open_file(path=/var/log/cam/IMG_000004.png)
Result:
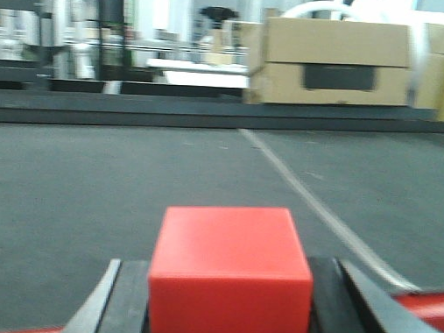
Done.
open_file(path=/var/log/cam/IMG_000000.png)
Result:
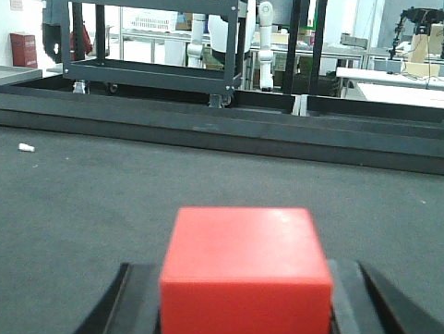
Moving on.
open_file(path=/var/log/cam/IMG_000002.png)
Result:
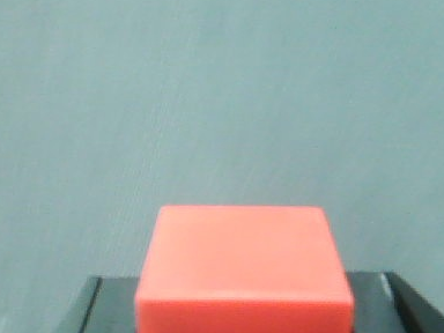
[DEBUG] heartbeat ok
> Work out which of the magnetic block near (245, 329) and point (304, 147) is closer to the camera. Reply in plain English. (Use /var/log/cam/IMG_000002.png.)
That's the magnetic block near (245, 329).
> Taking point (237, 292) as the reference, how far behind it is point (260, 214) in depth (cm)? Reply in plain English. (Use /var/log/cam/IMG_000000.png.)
Something like 2.3 centimetres.
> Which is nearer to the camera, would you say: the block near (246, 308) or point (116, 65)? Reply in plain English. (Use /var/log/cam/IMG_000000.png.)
The closer one is the block near (246, 308).
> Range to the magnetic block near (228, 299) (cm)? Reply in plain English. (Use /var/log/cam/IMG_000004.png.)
Somewhere near 8.7 centimetres.
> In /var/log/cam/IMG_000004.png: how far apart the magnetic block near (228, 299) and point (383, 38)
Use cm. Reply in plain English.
Straight line: 127.3 centimetres.
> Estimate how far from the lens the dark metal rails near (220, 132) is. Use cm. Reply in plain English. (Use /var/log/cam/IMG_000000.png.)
It's roughly 102.1 centimetres from the lens.
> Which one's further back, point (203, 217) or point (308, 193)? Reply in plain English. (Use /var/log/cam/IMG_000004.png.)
Point (308, 193), by depth.
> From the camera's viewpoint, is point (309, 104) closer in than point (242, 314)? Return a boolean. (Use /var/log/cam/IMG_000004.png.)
False
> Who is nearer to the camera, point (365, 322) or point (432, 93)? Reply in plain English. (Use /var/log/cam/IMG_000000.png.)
Closer: point (365, 322)
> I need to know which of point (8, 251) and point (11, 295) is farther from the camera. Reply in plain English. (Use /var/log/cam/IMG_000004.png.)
Farther: point (8, 251)
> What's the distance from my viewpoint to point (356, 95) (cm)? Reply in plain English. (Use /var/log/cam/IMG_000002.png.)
I'd say 35.3 centimetres.
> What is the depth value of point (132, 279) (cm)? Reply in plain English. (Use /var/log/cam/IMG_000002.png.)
The depth is 11.2 centimetres.
